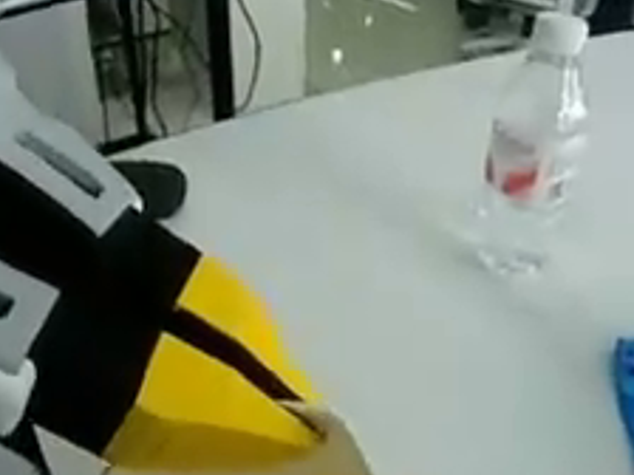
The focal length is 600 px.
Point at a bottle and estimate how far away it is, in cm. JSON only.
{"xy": [542, 120], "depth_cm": 33.5}
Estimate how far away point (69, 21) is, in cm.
154.7
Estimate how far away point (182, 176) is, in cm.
44.7
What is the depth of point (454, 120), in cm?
59.0
